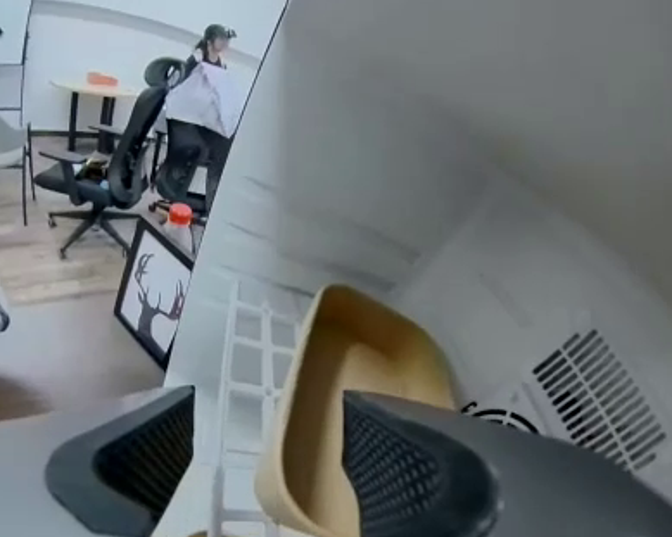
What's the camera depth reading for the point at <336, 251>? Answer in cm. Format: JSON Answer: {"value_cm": 22}
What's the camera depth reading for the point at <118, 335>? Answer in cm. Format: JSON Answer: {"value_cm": 33}
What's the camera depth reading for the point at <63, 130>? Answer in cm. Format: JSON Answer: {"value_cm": 158}
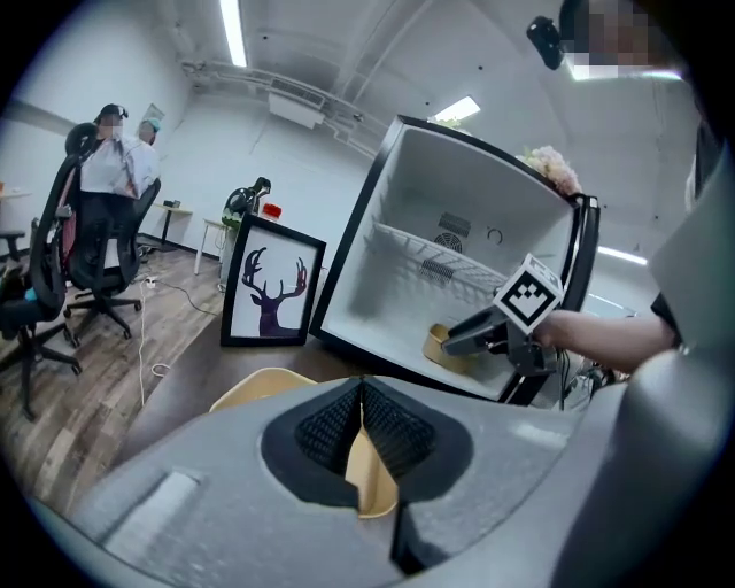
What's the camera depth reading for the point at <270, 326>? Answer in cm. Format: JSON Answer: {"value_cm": 27}
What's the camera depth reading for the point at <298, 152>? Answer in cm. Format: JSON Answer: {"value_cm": 251}
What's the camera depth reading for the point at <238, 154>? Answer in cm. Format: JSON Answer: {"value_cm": 216}
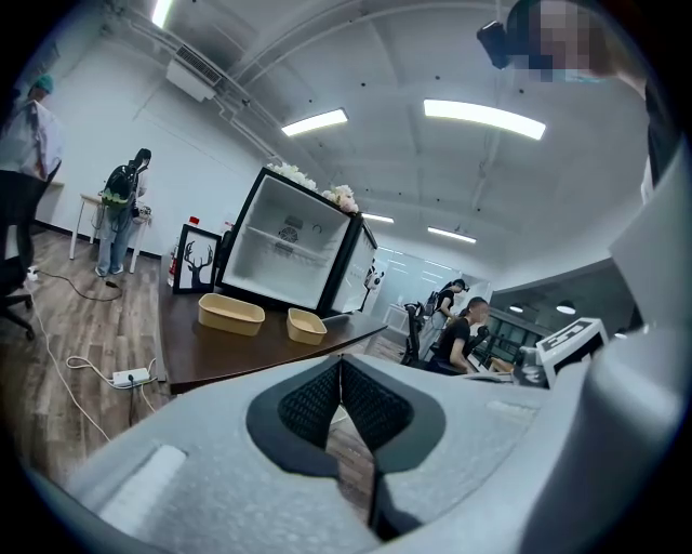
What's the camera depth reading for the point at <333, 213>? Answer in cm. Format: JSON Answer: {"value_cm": 67}
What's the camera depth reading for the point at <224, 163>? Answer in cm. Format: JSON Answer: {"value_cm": 236}
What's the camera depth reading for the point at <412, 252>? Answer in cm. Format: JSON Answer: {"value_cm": 465}
